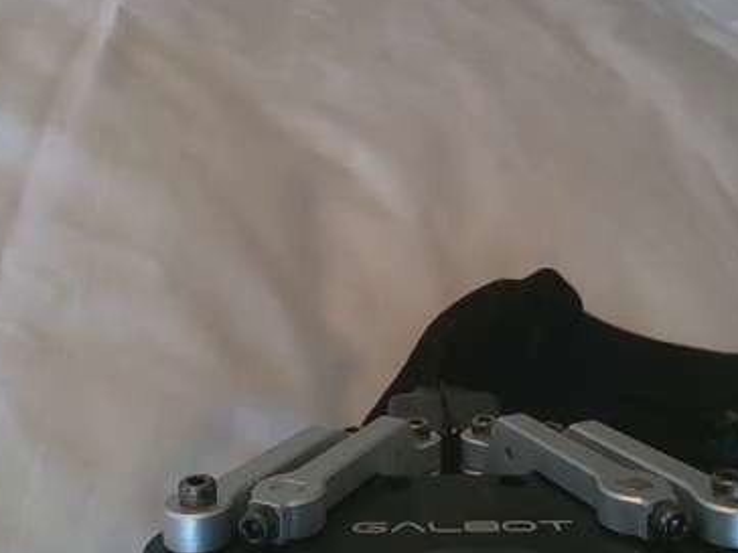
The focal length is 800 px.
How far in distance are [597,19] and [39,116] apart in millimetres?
616

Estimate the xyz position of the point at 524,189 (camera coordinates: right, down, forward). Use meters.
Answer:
(0.076, -0.043, 0.388)

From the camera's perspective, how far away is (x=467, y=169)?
38.3 cm

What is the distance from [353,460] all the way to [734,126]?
555 mm

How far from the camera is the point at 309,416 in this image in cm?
22.2

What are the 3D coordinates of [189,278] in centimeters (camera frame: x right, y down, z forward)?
(-5.1, 0.0, 23.3)

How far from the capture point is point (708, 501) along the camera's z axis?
0.130 meters

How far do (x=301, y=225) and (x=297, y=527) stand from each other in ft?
0.559

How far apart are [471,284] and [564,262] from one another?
62 mm

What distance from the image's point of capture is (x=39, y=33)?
0.327 metres

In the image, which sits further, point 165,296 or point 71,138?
point 71,138

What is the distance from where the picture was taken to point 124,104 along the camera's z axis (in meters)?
0.300

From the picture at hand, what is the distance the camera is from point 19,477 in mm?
168

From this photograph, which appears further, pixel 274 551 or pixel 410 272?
pixel 410 272

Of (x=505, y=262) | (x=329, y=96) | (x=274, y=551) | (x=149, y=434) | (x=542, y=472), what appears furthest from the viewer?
(x=329, y=96)

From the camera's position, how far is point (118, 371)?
0.650ft

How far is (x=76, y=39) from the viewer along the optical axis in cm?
33.2

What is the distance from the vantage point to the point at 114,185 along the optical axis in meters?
0.252

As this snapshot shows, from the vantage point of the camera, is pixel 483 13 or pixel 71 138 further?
pixel 483 13

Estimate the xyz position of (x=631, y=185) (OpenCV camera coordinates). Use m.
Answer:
(0.149, -0.052, 0.445)

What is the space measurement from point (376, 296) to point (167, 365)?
91mm

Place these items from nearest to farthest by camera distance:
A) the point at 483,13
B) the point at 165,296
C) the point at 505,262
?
1. the point at 165,296
2. the point at 505,262
3. the point at 483,13

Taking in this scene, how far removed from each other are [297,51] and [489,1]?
1.001 ft
